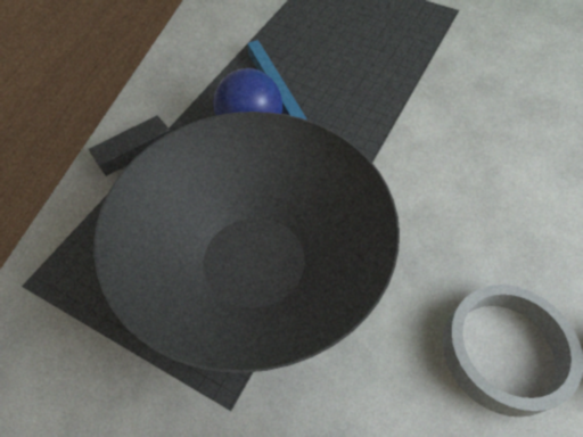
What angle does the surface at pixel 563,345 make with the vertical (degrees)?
1
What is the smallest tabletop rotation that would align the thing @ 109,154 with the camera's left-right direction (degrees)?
38
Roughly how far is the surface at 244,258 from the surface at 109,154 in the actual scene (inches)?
7
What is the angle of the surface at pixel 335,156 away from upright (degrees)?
37
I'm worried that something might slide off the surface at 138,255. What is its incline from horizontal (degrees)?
44
